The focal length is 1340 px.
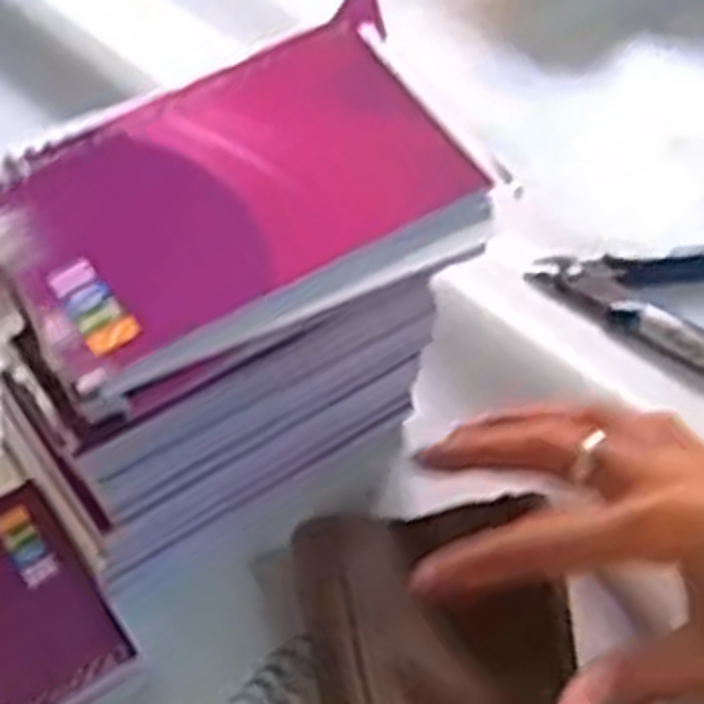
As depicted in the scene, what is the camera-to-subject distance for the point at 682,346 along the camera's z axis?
51.4 centimetres

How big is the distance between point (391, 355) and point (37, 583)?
0.476ft

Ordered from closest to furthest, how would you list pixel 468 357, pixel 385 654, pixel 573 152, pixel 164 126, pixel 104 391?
pixel 104 391
pixel 164 126
pixel 385 654
pixel 468 357
pixel 573 152

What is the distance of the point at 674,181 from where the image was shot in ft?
1.88

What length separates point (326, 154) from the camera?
1.256ft

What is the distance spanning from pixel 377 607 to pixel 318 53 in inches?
7.04

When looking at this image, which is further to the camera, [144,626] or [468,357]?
[468,357]

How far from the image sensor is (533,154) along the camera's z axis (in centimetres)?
57.8

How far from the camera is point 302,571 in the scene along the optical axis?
1.475 ft

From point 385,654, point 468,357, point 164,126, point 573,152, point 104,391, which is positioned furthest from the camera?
point 573,152

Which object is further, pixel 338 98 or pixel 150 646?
pixel 150 646

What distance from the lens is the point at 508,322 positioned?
1.698ft

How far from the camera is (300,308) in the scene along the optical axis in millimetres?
368

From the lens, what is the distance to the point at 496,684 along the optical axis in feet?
1.41

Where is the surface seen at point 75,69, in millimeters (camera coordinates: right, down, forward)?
(-123, -125, 597)

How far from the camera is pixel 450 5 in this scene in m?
0.63

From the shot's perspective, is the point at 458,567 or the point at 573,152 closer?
the point at 458,567

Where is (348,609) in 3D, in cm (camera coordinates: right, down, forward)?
(-0.1, 8.6, 44.2)

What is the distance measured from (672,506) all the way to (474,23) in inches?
11.93

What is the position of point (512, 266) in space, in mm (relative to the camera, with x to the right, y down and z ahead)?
(63, -34, 536)

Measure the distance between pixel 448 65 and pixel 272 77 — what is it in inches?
8.93

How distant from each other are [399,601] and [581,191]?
0.21 meters

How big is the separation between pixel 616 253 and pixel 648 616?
0.516ft
